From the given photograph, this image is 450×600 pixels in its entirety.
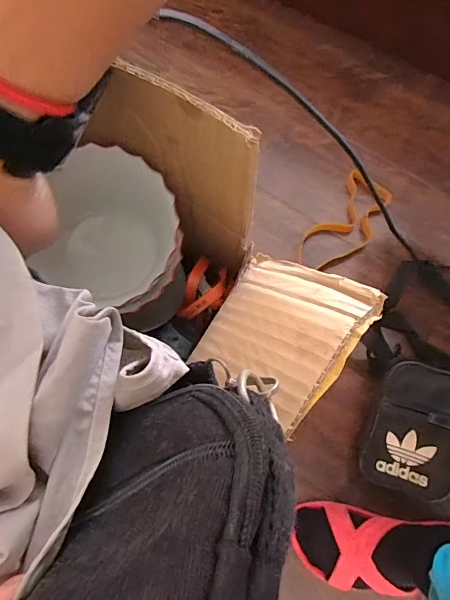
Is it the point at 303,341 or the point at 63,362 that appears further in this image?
the point at 303,341

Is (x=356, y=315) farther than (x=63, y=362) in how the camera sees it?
Yes

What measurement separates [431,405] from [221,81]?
26.18 inches

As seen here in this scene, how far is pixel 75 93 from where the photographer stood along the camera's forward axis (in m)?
0.172

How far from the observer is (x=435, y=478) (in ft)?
1.861

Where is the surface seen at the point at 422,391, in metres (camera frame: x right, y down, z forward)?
(0.262, 0.121, 0.559)

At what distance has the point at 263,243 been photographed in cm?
68.8

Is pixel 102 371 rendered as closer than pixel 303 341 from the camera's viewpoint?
Yes

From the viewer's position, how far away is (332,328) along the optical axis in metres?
0.220

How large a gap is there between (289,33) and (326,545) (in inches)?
35.71

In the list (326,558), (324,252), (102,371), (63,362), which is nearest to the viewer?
(63,362)

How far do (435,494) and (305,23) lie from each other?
89.4 centimetres

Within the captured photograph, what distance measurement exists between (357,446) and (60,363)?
1.695ft

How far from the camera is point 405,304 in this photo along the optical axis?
2.184ft

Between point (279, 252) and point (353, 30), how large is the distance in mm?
472

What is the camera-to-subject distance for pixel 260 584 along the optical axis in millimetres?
100

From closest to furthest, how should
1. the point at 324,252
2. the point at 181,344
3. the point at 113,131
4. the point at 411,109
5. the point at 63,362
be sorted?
the point at 63,362, the point at 113,131, the point at 181,344, the point at 324,252, the point at 411,109

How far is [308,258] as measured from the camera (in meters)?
0.689

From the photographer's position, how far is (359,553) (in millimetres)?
521

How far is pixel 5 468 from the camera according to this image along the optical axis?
0.488ft

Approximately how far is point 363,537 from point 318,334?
16.69 inches

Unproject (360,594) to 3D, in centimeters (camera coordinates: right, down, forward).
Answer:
(17.5, 37.9, 54.2)

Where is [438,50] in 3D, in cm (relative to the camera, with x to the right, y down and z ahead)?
(38.7, -45.3, 76.3)
